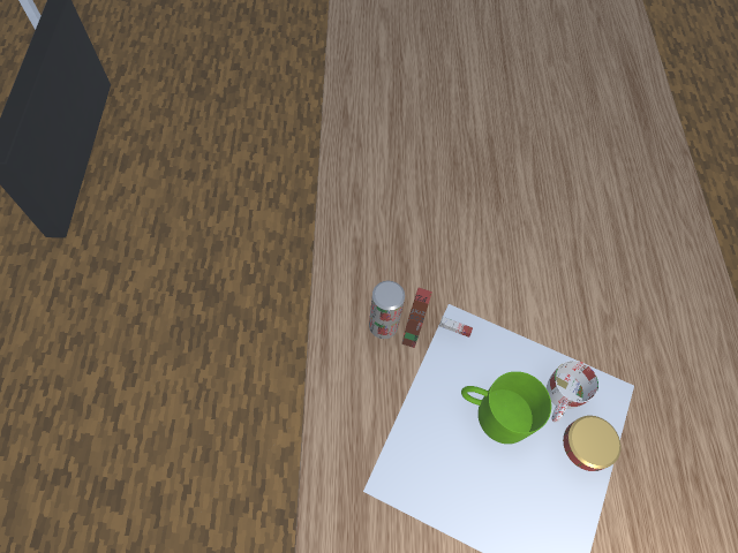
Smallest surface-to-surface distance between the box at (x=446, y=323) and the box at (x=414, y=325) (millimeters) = 31
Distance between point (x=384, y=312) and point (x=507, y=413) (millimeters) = 276
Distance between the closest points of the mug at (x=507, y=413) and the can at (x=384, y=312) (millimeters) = 154
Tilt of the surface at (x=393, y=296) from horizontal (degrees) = 0
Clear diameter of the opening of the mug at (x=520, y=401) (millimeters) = 95
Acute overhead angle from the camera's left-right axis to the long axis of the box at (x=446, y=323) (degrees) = 21
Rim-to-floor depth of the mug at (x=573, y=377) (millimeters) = 54
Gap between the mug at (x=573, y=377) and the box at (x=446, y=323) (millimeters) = 152
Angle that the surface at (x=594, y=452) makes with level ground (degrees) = 0
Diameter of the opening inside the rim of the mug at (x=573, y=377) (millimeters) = 69
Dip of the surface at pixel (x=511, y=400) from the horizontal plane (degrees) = 0
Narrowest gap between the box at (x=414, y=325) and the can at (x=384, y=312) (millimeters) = 14
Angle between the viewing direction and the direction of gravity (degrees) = 28
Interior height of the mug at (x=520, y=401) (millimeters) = 88
